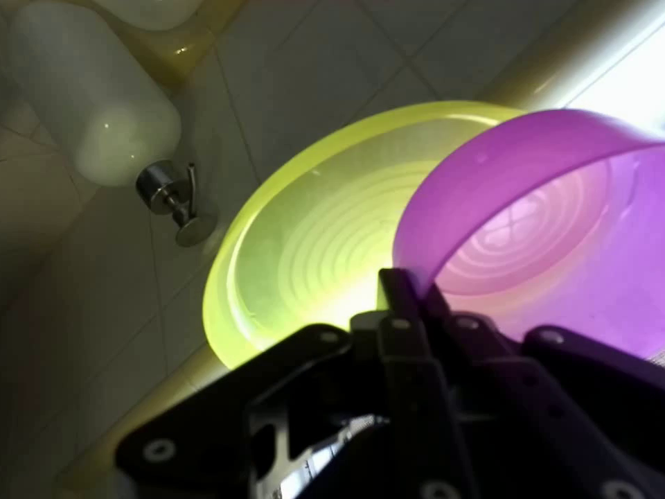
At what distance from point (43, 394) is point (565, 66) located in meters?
0.440

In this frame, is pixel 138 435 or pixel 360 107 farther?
pixel 360 107

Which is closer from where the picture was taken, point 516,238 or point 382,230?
point 516,238

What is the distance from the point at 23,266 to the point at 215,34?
12.62 inches

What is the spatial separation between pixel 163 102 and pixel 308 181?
0.188 metres

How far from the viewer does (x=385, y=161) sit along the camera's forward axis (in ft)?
0.658

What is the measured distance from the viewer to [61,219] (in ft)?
1.630

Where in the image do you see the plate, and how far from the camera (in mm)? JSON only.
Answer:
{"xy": [320, 229], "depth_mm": 219}

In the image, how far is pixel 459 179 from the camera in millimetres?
155

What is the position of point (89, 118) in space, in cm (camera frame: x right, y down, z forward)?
(-14.8, -8.0, 30.4)

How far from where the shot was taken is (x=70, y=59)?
0.320 metres

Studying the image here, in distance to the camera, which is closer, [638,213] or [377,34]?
[638,213]

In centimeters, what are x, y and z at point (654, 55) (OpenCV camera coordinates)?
(12.6, -7.6, 20.6)

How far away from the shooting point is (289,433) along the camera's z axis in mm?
116

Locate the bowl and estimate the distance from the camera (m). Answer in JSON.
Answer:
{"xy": [562, 215], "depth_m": 0.196}

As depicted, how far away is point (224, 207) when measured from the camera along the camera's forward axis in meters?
0.320

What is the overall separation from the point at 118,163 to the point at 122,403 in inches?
6.08

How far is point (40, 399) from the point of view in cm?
41.7

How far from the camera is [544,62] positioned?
0.205 meters
